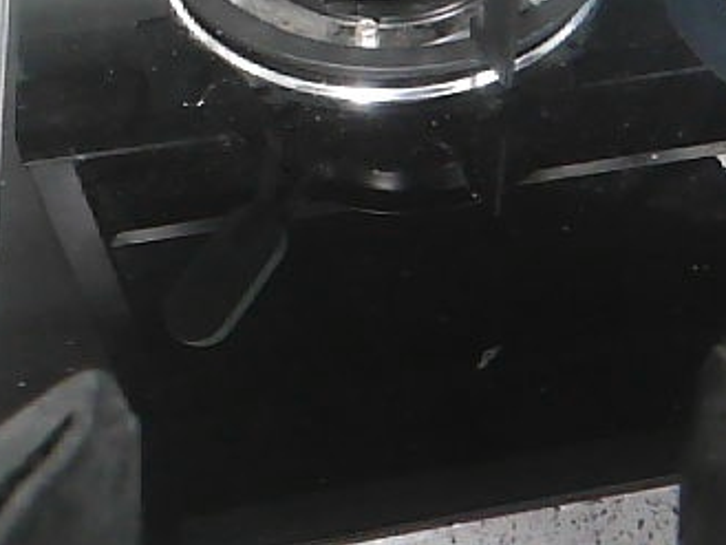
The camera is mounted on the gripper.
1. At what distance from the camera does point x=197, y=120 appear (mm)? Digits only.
385
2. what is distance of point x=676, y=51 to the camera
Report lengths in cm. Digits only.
39.3
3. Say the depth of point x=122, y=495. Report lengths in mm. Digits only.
110
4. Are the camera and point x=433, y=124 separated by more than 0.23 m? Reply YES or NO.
YES.
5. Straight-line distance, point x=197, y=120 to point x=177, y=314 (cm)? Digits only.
8.1
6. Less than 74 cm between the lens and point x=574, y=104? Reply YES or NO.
YES.
